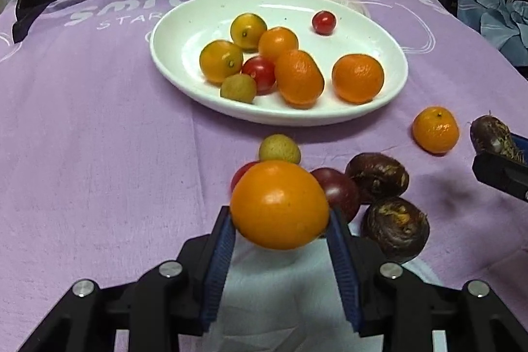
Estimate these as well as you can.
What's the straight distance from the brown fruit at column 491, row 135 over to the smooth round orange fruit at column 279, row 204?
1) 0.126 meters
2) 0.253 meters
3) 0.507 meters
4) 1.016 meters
1
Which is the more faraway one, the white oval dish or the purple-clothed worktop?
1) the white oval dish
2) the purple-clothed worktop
1
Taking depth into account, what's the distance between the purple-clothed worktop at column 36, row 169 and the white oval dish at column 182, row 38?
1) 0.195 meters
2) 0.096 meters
1
